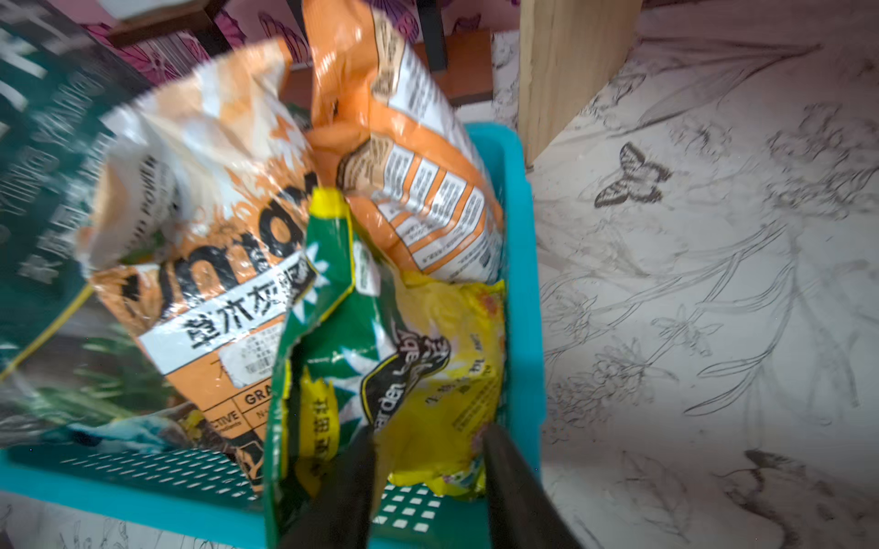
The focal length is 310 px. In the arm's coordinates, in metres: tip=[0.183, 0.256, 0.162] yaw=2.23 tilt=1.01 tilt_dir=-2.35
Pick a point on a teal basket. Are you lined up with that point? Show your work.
Teal basket: at (184, 492)
Going straight down, the gripper lands at: (458, 452)
Error right in the image ≈ -0.151 m
Error up in the image ≈ -0.018 m
Image right, in the arm's axes = (cos(yaw), sin(yaw)) = (cos(2.23), sin(2.23)) = (-0.612, 0.790)
Image up, in the arm's axes = (-sin(yaw), cos(yaw)) = (-0.790, -0.612)
Move = error right · image right + error up · image up = -0.151 · (-0.612, 0.790) + (-0.018) · (-0.790, -0.612) = (0.107, -0.108) m
Goal = tip + move = (0.183, 0.256) + (0.107, -0.108) = (0.290, 0.148) m
Length of the move = √(0.107² + (-0.108)²) = 0.152 m
Lined up (within 0.02 m)? 0.152 ≥ 0.02, so no
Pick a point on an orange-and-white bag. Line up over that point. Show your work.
Orange-and-white bag: at (389, 140)
Going straight down, the gripper lands at: (458, 452)
Error right in the image ≈ -0.024 m
Error up in the image ≈ 0.134 m
Image right, in the arm's axes = (cos(yaw), sin(yaw)) = (cos(2.23), sin(2.23)) = (-0.612, 0.790)
Image up, in the arm's axes = (-sin(yaw), cos(yaw)) = (-0.790, -0.612)
Move = error right · image right + error up · image up = -0.024 · (-0.612, 0.790) + 0.134 · (-0.790, -0.612) = (-0.091, -0.101) m
Goal = tip + move = (0.183, 0.256) + (-0.091, -0.101) = (0.092, 0.155) m
Length of the move = √((-0.091)² + (-0.101)²) = 0.136 m
Lined up before the move (within 0.02 m)? 0.136 ≥ 0.02, so no
